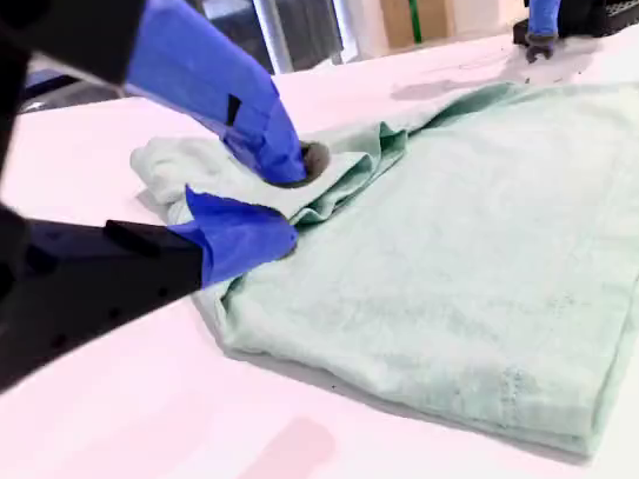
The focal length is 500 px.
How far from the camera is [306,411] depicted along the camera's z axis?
5.75 inches

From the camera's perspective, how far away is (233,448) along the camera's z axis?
14.1 centimetres

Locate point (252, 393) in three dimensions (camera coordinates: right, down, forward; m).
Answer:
(-0.020, 0.052, 0.159)

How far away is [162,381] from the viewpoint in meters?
0.17

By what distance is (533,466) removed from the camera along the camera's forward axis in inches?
4.51

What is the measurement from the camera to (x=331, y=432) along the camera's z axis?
0.14 meters

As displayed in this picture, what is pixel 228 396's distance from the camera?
16.0 cm

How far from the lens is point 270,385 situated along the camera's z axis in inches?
6.29

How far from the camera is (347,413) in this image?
0.464 ft

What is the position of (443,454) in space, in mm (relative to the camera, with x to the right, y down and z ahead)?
(30, 57, 123)

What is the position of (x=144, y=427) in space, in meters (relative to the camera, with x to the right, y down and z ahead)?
(-0.052, 0.062, 0.157)

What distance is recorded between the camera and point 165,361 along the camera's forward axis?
185mm
